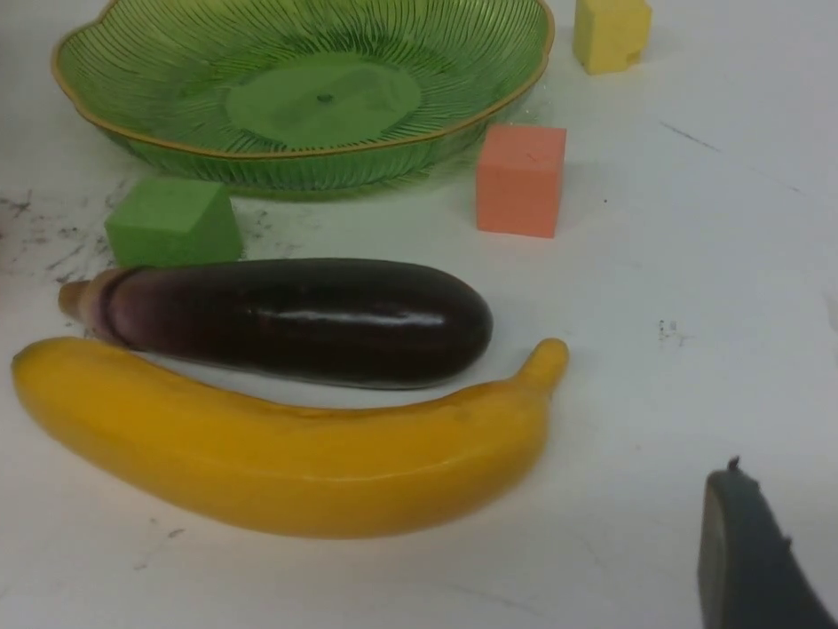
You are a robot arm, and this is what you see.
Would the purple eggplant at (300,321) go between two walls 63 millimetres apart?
yes
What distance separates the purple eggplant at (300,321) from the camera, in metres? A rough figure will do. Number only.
0.27
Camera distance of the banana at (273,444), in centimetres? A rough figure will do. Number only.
23
